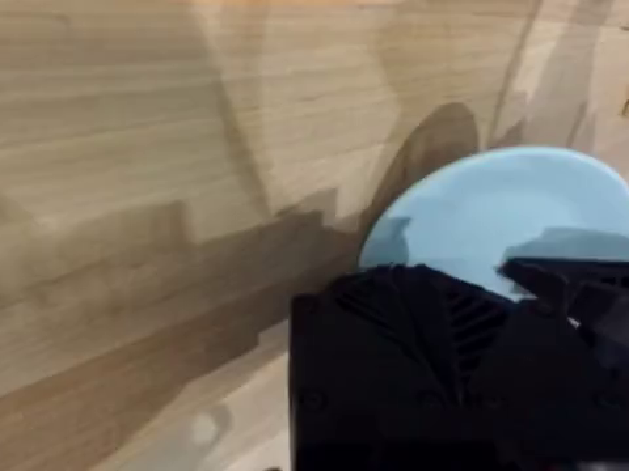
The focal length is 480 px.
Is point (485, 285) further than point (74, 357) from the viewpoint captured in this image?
Yes

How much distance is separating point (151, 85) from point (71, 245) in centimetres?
4.1

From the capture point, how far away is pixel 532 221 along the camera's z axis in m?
0.216

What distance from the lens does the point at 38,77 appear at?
87 millimetres

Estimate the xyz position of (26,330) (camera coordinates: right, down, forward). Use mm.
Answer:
(-67, 22, 107)

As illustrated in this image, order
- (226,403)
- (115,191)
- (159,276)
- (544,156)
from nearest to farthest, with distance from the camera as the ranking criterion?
(115,191) → (159,276) → (226,403) → (544,156)

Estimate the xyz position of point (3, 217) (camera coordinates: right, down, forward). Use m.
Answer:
(-0.063, -0.004, 0.093)

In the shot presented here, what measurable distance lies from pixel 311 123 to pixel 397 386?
81 mm

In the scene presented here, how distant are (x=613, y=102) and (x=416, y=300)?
30.1 cm

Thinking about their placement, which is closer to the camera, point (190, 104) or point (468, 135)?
point (190, 104)

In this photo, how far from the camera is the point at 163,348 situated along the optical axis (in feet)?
0.468

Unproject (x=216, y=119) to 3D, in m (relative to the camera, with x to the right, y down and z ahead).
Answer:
(-0.025, -0.030, 0.120)

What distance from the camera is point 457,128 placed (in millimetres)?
217

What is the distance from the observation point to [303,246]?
0.563ft

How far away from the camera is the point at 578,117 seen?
33.2 centimetres

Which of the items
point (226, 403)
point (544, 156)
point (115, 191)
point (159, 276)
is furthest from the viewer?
point (544, 156)

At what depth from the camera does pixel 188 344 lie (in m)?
0.150

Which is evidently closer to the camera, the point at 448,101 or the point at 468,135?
the point at 448,101

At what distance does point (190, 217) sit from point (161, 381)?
0.057m

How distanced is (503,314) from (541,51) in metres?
0.149

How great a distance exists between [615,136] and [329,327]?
1.276 feet

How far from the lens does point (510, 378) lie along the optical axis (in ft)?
0.445

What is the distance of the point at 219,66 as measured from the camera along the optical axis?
11.4 centimetres
